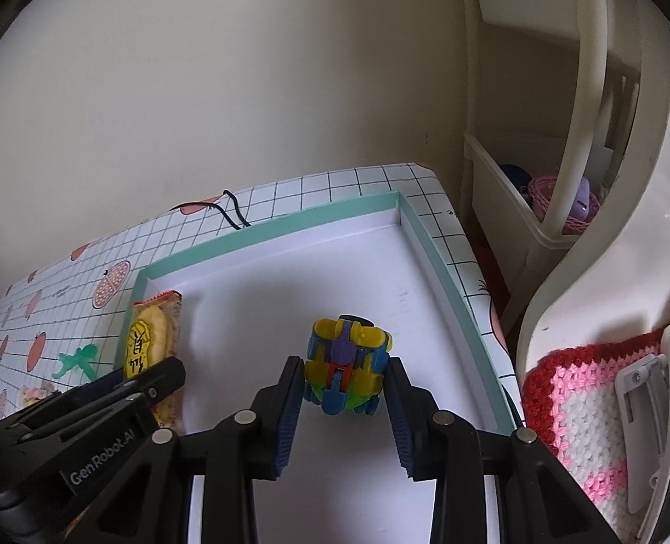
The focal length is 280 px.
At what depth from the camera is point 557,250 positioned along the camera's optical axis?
0.564 ft

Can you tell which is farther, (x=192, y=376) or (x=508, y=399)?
(x=192, y=376)

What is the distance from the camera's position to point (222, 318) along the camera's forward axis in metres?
0.19

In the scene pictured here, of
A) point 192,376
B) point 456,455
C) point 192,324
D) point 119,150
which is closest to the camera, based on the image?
point 456,455

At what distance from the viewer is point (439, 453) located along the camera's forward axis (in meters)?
0.06

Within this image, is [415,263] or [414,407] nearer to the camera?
[414,407]

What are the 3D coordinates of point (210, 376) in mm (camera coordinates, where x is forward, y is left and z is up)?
(163, 82, -67)

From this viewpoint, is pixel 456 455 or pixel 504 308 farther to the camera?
pixel 504 308

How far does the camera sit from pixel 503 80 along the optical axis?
24.2 cm

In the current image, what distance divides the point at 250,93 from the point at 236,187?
0.471ft

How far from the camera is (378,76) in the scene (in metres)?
0.28

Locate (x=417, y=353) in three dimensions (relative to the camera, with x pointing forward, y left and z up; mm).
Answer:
(151, -47, -46)

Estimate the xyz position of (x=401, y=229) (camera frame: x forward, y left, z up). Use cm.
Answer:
(21.2, -5.1, 3.3)

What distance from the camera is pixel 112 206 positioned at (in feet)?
1.26

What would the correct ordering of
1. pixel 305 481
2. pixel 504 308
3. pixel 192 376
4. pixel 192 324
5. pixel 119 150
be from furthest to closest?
pixel 119 150 > pixel 504 308 > pixel 192 324 > pixel 192 376 > pixel 305 481

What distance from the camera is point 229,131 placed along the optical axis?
32.6 centimetres

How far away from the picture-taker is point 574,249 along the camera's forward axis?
0.289ft

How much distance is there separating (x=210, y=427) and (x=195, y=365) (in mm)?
47

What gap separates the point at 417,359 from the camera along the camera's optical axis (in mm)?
149

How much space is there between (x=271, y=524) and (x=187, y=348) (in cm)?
13.3

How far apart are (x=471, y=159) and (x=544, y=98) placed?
0.497 ft

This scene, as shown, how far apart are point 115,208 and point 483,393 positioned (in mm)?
574

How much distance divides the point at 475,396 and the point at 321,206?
161 millimetres
